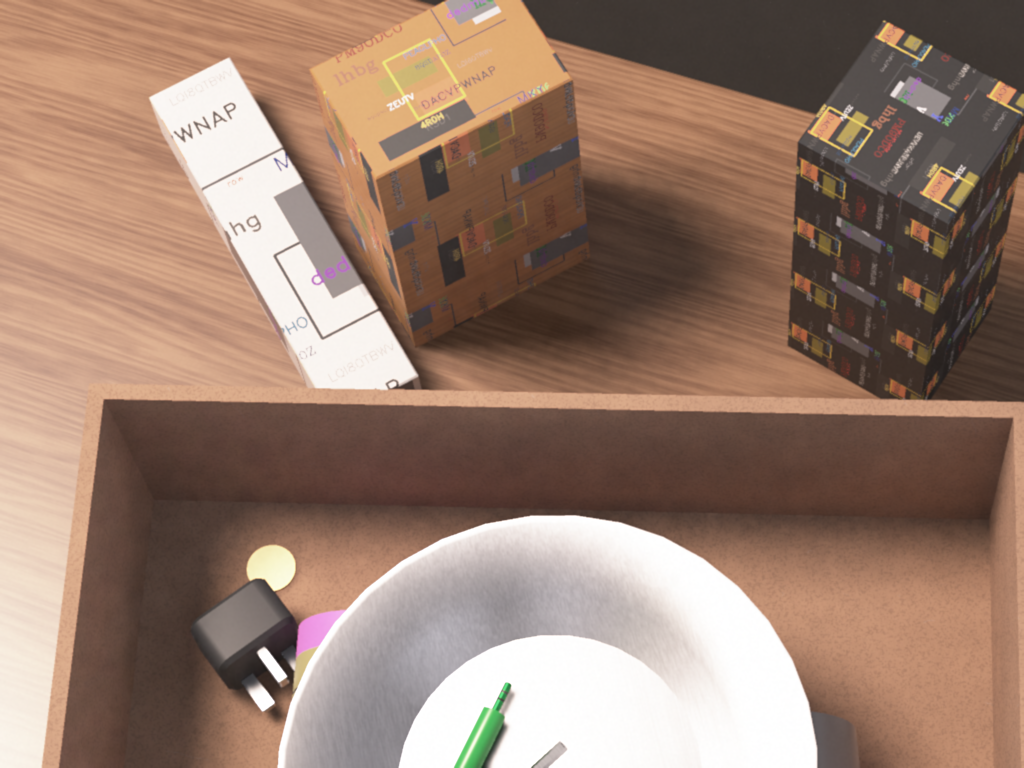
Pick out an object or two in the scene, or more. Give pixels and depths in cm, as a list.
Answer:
- plug (248, 638): 123.6 cm
- box (902, 215): 113.9 cm

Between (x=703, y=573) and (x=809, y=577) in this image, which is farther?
(x=809, y=577)

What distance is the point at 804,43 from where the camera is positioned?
1.68m

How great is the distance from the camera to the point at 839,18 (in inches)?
64.49

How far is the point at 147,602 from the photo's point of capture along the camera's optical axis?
1.29 metres

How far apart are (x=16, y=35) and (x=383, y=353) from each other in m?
0.28

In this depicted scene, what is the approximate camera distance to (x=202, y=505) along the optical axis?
4.283 feet

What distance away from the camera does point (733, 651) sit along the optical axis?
3.801 ft

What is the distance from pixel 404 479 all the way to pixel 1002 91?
32.2cm

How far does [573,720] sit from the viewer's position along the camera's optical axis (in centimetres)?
116.8

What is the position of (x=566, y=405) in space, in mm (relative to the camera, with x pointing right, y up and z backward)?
(23, -9, -1186)

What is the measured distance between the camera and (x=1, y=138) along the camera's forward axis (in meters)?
1.40

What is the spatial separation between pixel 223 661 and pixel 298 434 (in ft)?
0.35

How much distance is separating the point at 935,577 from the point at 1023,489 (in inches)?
4.74

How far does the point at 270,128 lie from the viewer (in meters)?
1.35

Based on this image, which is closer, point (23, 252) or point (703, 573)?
point (703, 573)

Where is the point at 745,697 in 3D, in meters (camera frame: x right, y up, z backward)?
(0.096, -0.129, -1.152)

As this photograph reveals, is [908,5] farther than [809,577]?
Yes
